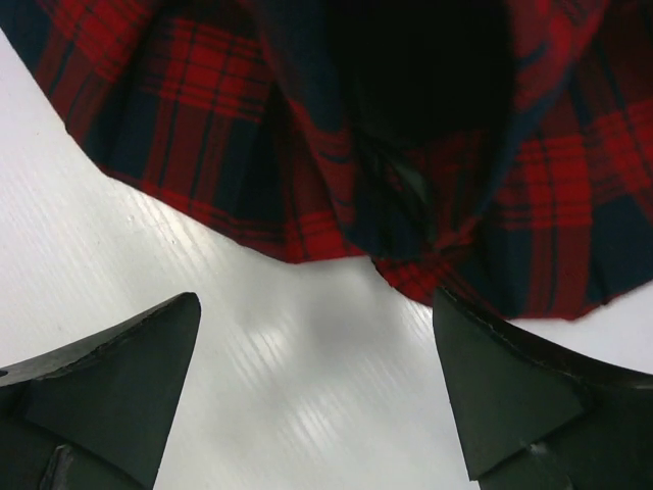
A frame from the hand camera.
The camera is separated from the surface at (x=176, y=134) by 200 millimeters.
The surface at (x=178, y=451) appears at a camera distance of 219 millimeters.
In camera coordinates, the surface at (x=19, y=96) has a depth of 219 millimeters.
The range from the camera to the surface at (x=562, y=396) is 67 millimeters.
